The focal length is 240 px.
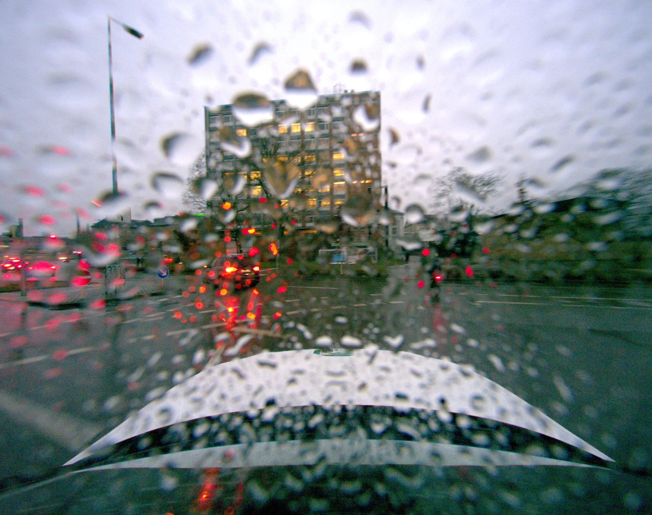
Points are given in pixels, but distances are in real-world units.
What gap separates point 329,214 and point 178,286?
47.7 meters

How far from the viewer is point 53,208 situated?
345 inches

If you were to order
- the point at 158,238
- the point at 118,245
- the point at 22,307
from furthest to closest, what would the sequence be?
the point at 118,245, the point at 158,238, the point at 22,307

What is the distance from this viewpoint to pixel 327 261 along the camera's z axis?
29.7 meters

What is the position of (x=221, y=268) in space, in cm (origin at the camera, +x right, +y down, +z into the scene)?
(-492, 53, 1162)

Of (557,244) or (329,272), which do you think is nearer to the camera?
(329,272)

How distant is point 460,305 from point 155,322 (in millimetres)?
12856

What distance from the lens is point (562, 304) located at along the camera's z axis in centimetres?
761

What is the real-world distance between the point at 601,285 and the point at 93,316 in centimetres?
2508

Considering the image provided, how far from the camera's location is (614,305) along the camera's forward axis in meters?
7.46

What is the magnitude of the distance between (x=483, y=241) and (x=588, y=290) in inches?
1022

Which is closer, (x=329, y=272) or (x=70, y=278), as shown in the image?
(x=70, y=278)

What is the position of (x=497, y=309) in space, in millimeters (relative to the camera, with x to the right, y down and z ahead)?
(4920, 1465, 6943)

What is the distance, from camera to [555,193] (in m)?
21.1

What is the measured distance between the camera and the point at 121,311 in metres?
9.78

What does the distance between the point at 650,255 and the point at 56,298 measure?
2020 inches

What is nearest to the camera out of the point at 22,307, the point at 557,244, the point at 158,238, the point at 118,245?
the point at 22,307

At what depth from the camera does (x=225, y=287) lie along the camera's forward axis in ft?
38.6

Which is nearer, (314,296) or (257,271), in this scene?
(314,296)

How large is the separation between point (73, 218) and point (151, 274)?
3414mm

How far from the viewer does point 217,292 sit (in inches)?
448

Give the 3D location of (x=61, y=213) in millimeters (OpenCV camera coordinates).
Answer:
(-9517, -1553, 8989)

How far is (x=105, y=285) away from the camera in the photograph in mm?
9637
